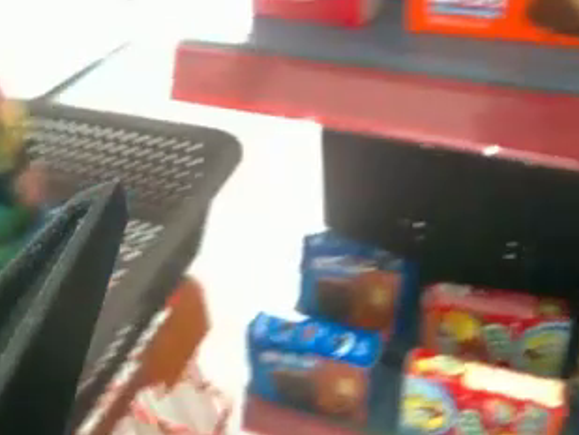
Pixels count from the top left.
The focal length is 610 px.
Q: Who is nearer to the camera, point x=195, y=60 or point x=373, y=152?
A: point x=195, y=60
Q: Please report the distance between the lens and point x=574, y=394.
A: approximately 65.9 centimetres
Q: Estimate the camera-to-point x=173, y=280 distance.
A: approximately 40.4 centimetres
